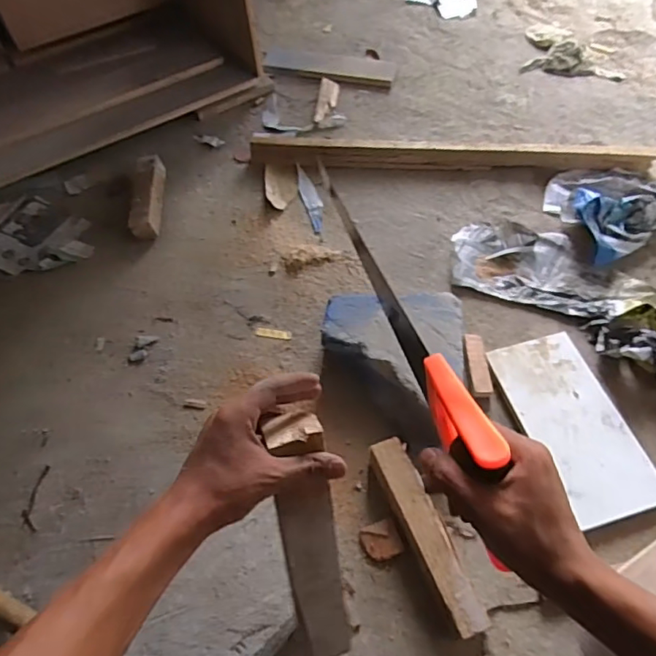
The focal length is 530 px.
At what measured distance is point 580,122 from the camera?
3.727ft

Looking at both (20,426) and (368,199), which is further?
(368,199)

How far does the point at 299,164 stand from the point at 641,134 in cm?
69.9

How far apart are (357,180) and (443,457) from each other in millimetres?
773

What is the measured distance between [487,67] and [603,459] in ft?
3.125

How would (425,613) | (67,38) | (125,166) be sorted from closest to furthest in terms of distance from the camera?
1. (425,613)
2. (125,166)
3. (67,38)

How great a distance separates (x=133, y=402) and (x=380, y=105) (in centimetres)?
83.1

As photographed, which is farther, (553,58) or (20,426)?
(553,58)

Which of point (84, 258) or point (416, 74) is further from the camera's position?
point (416, 74)

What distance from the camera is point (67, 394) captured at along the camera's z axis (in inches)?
31.85

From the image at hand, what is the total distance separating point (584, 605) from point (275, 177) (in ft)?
3.001

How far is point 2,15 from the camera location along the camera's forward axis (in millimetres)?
1142

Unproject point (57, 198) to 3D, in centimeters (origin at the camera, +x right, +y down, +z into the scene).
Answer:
(-54.2, -26.0, 106.9)

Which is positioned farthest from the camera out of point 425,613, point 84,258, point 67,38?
point 67,38

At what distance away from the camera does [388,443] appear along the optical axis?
703mm

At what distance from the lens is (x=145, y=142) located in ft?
3.755

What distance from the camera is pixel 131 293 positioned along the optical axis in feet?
2.979

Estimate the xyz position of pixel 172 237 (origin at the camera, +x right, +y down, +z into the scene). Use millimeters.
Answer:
(-290, -168, 994)

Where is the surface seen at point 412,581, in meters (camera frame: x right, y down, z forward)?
(0.102, 0.307, 0.648)

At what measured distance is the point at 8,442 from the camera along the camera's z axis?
2.503 ft

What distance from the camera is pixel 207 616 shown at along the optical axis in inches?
22.58

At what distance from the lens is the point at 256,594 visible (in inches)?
22.96

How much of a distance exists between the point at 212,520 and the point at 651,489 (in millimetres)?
594
